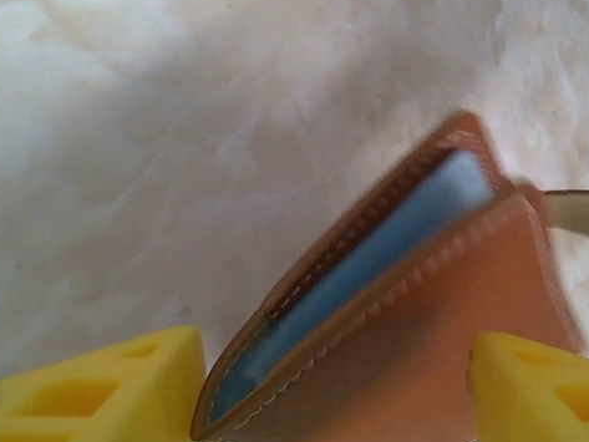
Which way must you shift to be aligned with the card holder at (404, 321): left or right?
The card holder at (404, 321)? right.
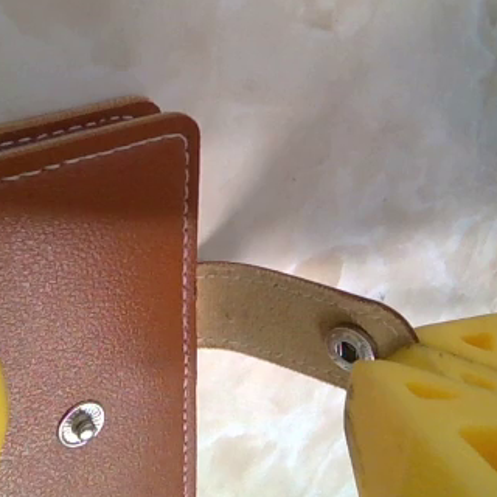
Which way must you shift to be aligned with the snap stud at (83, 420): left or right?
The snap stud at (83, 420)? left.
